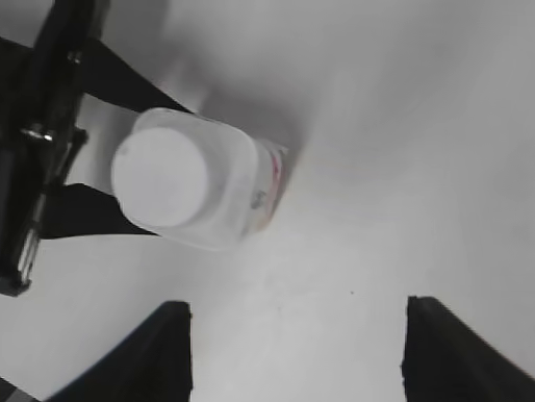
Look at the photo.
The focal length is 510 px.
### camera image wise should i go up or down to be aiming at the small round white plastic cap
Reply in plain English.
That's a move up.

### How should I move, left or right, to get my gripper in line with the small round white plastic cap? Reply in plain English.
Left!

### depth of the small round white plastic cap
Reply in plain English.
The small round white plastic cap sits about 19.2 cm away.

